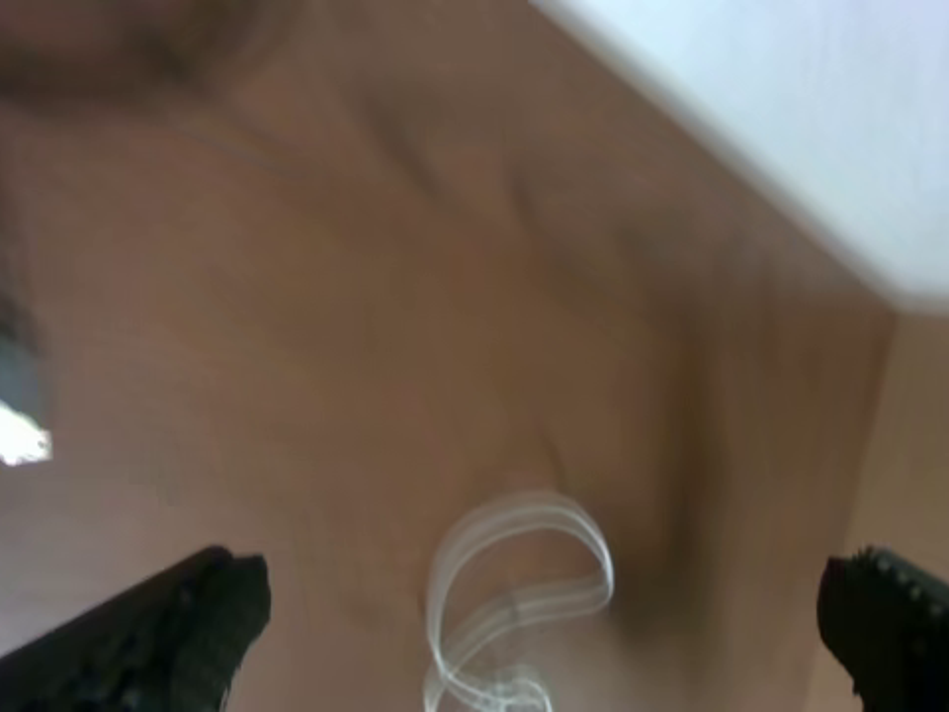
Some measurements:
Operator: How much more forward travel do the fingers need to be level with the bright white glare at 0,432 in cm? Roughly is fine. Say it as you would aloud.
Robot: eleven centimetres
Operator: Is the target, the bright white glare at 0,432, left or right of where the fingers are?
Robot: left
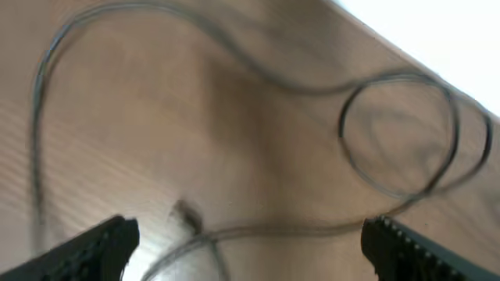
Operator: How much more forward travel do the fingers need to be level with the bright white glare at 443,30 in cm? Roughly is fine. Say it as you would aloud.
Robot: twenty-one centimetres
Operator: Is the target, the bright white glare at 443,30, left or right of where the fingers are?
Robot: right
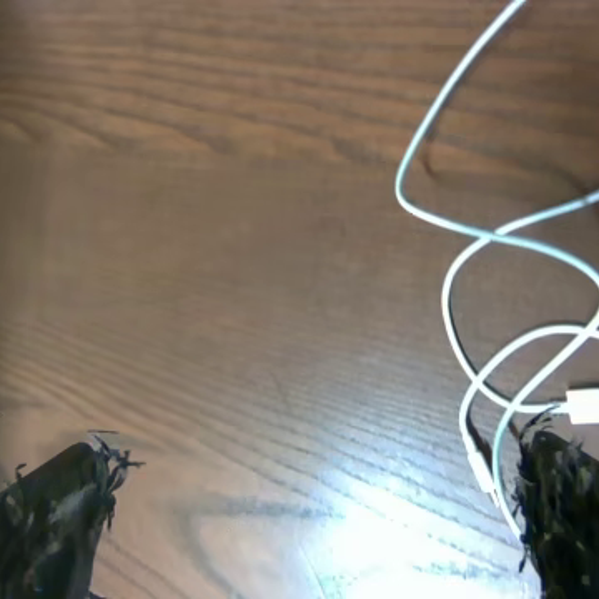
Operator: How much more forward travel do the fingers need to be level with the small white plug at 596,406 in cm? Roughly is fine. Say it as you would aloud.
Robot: twelve centimetres
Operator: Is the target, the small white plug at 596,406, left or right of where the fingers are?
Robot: right
